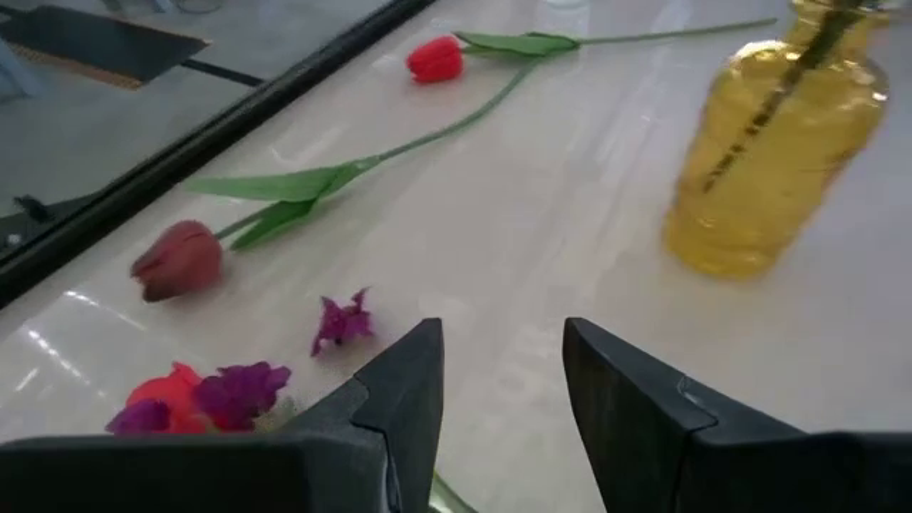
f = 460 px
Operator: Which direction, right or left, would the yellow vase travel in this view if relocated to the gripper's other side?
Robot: Left
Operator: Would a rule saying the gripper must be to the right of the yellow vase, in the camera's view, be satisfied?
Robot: No
